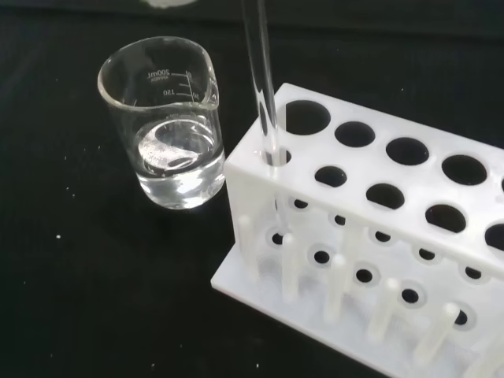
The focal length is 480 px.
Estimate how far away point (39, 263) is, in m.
0.324
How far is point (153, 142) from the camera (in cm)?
29.7
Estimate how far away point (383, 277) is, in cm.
29.5
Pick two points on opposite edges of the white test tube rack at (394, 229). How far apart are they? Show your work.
True size: about 13.4 cm
Opposite edges: (339, 351), (410, 121)
Apparent size = sqrt((410 - 339)^2 + (351 - 121)^2) = 241 px
